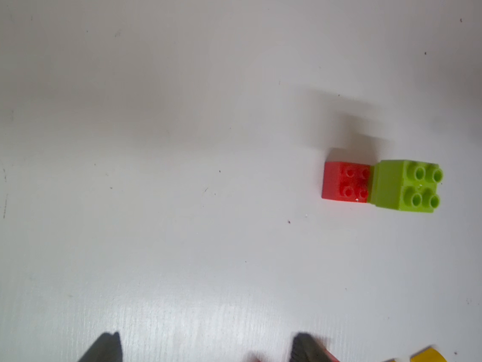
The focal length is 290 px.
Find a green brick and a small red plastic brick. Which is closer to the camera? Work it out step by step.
Green brick: pixel (404, 181), depth ~ 22.0 cm
Small red plastic brick: pixel (345, 175), depth ~ 24.2 cm
Compare the depths: 22.0 < 24.2
Closer: green brick
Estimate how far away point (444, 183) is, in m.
0.303
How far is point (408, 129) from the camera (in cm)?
28.6
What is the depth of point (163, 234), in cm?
22.2
